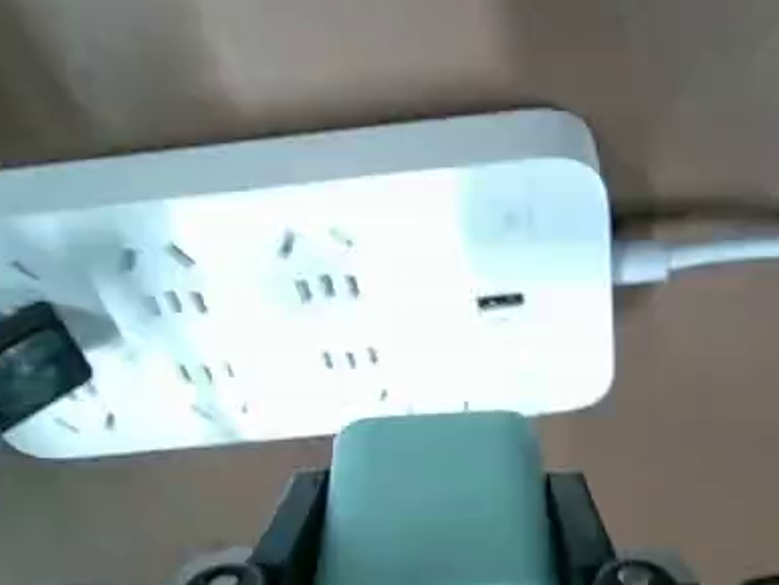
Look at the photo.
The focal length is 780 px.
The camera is 18.6 cm above the table.
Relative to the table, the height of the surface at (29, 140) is 0.0 cm.
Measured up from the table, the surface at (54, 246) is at 2.7 cm.
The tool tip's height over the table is 8.9 cm.
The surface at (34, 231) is 2.6 cm above the table.
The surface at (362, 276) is 2.8 cm above the table.
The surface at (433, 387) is 2.9 cm above the table.
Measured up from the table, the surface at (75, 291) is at 2.7 cm.
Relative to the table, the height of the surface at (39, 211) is 2.4 cm.
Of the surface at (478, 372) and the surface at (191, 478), the surface at (478, 372) is higher.
